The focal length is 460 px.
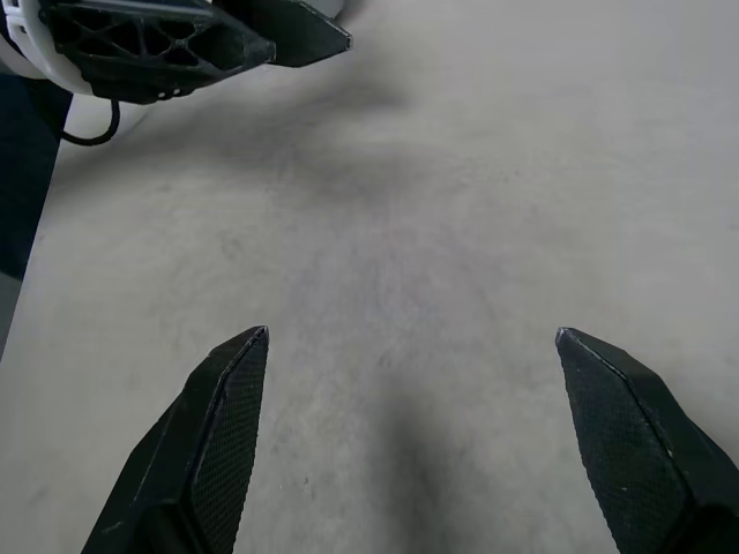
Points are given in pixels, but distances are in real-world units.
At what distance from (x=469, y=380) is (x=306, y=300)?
0.217 ft

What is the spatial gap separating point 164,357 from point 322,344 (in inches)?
2.42

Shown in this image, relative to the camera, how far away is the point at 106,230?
228 mm

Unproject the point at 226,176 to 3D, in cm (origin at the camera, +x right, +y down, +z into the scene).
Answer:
(-6.9, -5.1, 22.9)

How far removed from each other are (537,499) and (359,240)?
108mm

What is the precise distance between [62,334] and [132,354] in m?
0.042

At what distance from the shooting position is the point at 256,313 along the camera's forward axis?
17.2 cm

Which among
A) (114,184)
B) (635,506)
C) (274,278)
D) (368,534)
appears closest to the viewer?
(635,506)

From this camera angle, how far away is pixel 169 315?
18.1 centimetres

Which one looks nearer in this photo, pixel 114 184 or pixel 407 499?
pixel 407 499

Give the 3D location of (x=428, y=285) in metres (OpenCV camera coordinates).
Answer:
(0.023, 0.003, 0.163)

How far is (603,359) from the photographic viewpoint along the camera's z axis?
8.4 cm

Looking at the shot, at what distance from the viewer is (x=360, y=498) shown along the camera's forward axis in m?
0.127

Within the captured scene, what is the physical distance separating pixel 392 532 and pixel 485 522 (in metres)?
0.025

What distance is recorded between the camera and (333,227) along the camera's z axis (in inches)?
7.46

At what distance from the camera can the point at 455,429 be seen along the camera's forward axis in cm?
13.2

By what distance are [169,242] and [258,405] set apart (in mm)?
138

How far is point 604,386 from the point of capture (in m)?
0.082

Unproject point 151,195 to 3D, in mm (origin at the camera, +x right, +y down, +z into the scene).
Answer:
(-110, -42, 236)

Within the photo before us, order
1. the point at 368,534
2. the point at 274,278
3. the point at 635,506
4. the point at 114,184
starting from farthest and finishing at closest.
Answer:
the point at 114,184 > the point at 274,278 > the point at 368,534 > the point at 635,506

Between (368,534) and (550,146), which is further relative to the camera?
(550,146)

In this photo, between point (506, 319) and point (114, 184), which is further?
point (114, 184)

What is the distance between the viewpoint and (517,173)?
0.185m
